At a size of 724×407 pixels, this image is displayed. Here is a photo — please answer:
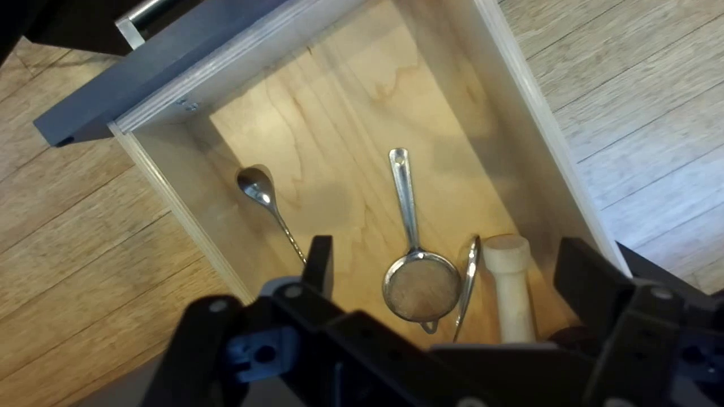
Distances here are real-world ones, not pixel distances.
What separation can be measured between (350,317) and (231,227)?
27.2 cm

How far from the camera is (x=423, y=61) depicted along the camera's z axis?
350 mm

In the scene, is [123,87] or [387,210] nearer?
[123,87]

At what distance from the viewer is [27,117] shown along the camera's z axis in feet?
3.241

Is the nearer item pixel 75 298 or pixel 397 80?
pixel 397 80

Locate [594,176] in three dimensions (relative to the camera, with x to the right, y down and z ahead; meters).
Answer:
(0.551, -0.069, 0.997)

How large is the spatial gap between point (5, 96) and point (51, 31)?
0.885 m

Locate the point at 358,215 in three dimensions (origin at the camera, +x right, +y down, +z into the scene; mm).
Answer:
(-6, 10, 392)

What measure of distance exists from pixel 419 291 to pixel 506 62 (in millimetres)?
226

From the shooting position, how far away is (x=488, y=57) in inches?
11.66

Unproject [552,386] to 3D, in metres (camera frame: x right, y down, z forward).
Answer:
(0.038, 0.037, 0.084)

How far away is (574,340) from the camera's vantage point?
0.396 meters

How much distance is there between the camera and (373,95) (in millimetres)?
360

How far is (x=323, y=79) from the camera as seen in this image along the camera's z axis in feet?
1.171

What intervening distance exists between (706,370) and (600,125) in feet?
3.253

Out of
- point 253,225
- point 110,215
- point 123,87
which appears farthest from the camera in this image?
point 110,215

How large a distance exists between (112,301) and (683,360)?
1.256 metres

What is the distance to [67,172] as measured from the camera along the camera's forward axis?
1014 millimetres

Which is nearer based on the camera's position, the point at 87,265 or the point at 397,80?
the point at 397,80

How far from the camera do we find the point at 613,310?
12.5cm

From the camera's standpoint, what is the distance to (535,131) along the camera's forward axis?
28.7 cm

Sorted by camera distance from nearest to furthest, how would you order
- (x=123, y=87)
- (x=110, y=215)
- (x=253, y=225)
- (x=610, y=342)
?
1. (x=610, y=342)
2. (x=123, y=87)
3. (x=253, y=225)
4. (x=110, y=215)

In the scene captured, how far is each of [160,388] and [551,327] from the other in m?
0.413
